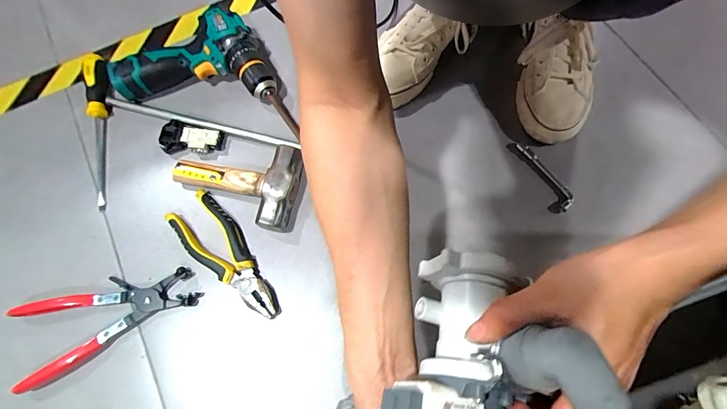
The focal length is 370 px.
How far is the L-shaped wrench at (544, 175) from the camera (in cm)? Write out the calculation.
Opposite edges: (518, 142), (564, 212)
Actual size across the view ≈ 11.4 cm
Size in pixels = √((564 - 518)² + (212 - 142)²) = 84 px
Depth = focal length × actual size / size in pixels = 370 × 11.4 / 84 = 50.2 cm
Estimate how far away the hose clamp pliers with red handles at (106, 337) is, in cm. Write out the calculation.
Opposite edges: (10, 392), (194, 273)
Actual size across the view ≈ 26.6 cm
Size in pixels = √((194 - 10)² + (392 - 273)²) = 219 px
Depth = focal length × actual size / size in pixels = 370 × 26.6 / 219 = 44.9 cm
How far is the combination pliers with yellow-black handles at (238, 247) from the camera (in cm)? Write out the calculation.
Opposite edges: (172, 212), (272, 318)
Actual size across the view ≈ 18.7 cm
Size in pixels = √((272 - 172)² + (318 - 212)²) = 146 px
Depth = focal length × actual size / size in pixels = 370 × 18.7 / 146 = 47.4 cm
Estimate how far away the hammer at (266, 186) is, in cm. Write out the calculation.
Opposite edges: (177, 161), (301, 197)
Actual size across the view ≈ 17.4 cm
Size in pixels = √((301 - 177)² + (197 - 161)²) = 129 px
Depth = focal length × actual size / size in pixels = 370 × 17.4 / 129 = 49.9 cm
